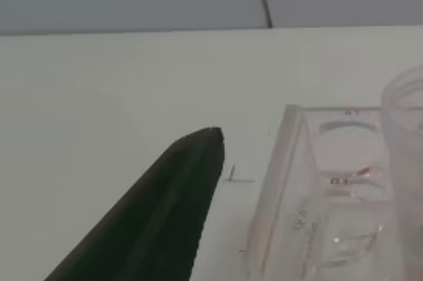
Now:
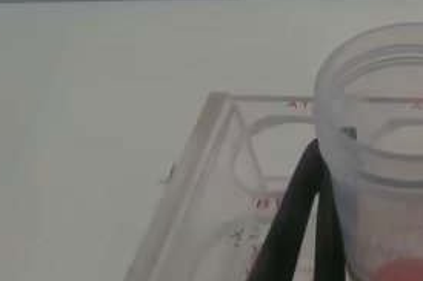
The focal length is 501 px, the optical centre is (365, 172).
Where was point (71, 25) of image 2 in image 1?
[138, 52]
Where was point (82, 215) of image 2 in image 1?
hidden
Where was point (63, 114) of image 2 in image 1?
[144, 123]
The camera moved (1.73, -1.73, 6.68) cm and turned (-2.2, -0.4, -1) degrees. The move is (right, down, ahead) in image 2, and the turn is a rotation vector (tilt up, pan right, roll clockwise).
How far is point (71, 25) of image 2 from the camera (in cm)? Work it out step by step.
In image 1: (138, 52)
Lens distortion: small
Without the rotation = (138, 52) rotated by (2.2, 0.4, 1) degrees = (142, 28)
Shift in x = 142 − 71 = 71 px
Pixels from centre = 142 − 365 = -223 px
Depth = (focal length × move right − pixels from centre × move ahead) / shift = (501 × 1.73 − (-223) × 6.68) / 71 = (866.73 − (-1489.64)) / 71 = 2356.37 / 71 = 33.2 cm
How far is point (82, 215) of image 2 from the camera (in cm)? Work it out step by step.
In image 1: hidden, so can't triangulate
Depth by eye ≈ 22.1 cm
